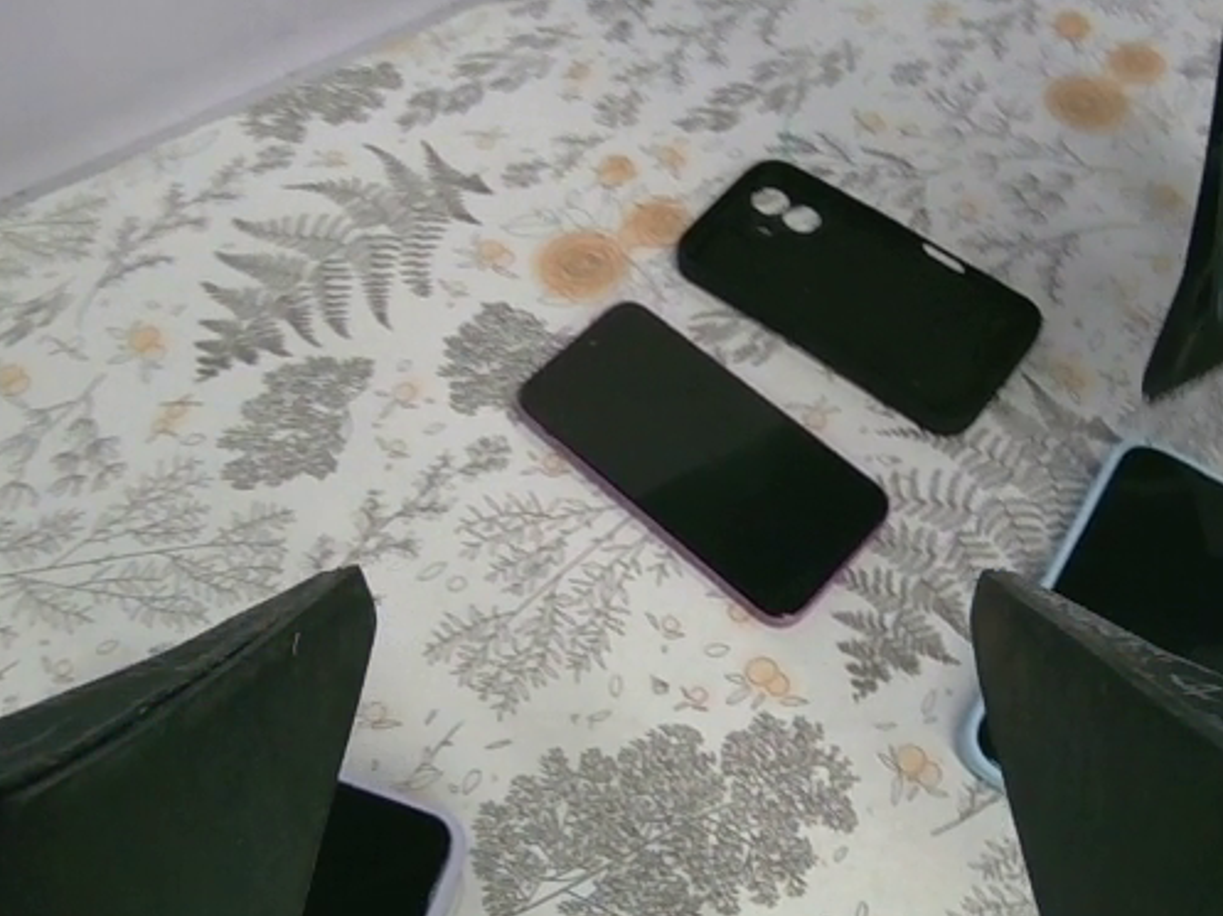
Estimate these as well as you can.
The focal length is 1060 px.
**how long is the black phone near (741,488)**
My estimate is 14.3 centimeters.

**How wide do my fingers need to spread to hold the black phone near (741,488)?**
It measures about 6.9 centimeters.

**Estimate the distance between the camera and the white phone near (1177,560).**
Roughly 39.2 centimeters.

